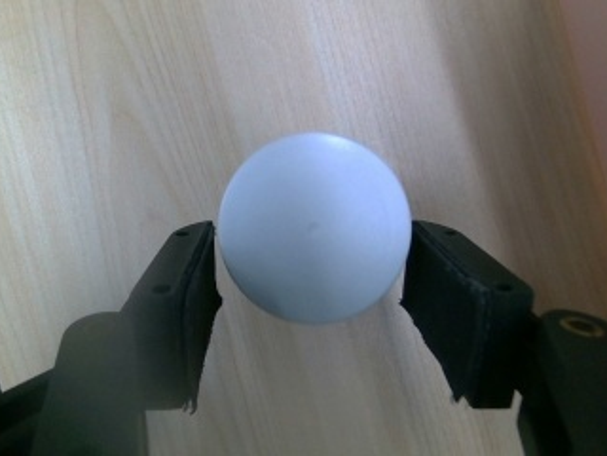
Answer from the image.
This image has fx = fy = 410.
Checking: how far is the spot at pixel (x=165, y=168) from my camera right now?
13.9 cm

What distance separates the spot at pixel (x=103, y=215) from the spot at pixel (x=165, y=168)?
2.8 cm

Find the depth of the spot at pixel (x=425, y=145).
13.9 cm

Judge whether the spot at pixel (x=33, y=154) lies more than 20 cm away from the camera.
no

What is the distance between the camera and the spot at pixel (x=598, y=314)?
14.3 cm

